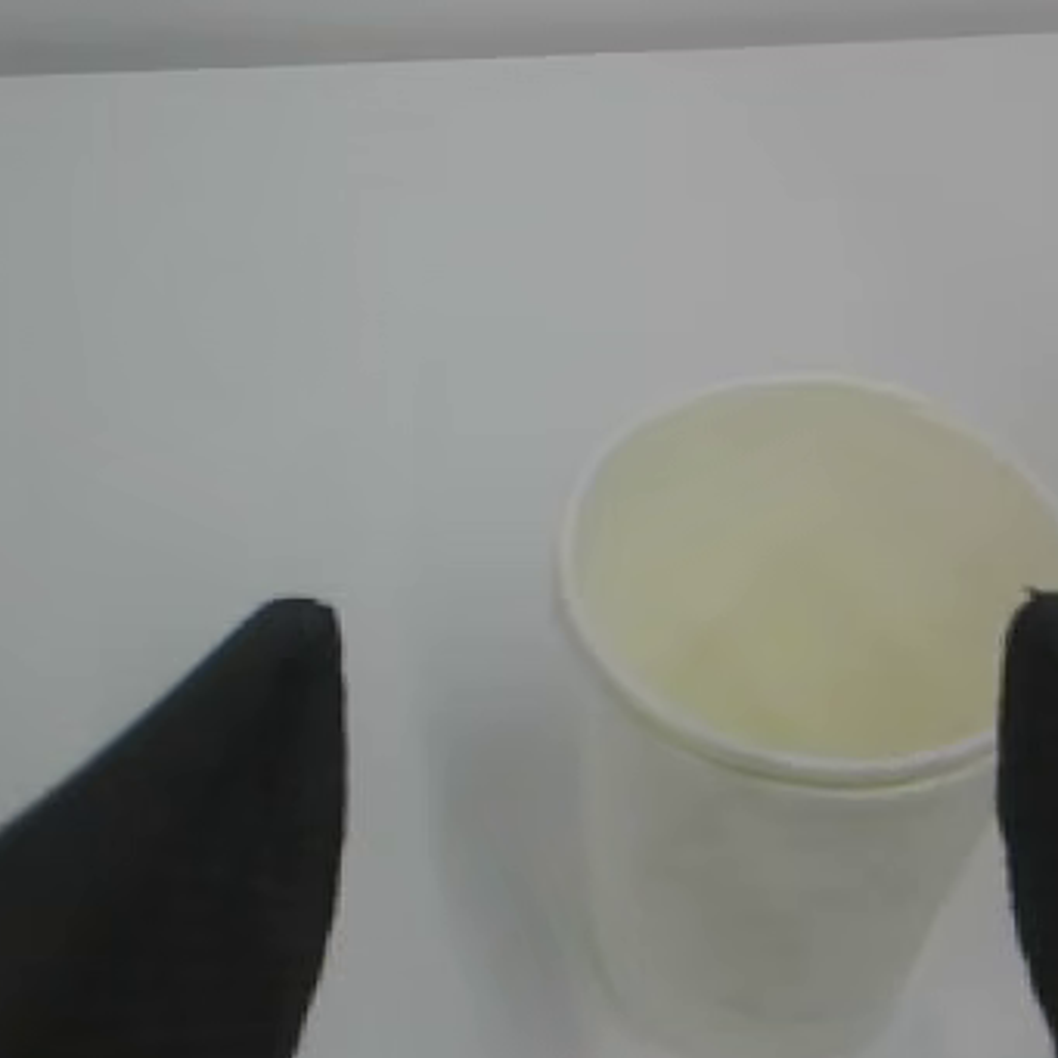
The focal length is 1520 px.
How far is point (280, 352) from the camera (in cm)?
35.3
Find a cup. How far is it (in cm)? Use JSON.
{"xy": [802, 563], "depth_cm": 23.4}
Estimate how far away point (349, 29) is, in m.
0.488
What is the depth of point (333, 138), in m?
0.436
